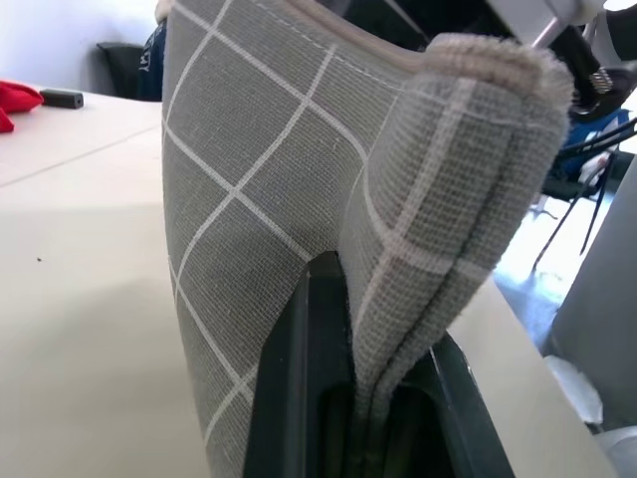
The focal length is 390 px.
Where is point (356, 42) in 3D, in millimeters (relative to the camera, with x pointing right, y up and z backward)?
(9, 45, -88)

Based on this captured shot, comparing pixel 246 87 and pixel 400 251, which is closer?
pixel 400 251

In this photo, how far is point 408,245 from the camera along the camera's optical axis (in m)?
0.056

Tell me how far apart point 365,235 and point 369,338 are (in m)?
0.016

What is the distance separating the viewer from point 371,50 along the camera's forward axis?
0.086 meters

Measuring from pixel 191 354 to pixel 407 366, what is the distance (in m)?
0.069

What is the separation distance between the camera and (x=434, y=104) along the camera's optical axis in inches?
2.16

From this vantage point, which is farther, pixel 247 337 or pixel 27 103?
pixel 27 103

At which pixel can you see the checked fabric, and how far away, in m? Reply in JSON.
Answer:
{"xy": [250, 179], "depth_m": 0.102}

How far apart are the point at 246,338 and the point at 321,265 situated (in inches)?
1.25

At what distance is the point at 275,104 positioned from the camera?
0.101 metres

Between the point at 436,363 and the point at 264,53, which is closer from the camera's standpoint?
the point at 436,363

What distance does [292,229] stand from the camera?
9.5 cm

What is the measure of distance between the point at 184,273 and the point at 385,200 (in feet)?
0.234

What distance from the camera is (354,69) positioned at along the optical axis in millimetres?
88

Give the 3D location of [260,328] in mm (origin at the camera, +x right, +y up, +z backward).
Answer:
(-14, -21, -92)

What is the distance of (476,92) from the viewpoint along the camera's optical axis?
52mm

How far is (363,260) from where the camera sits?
0.202 ft
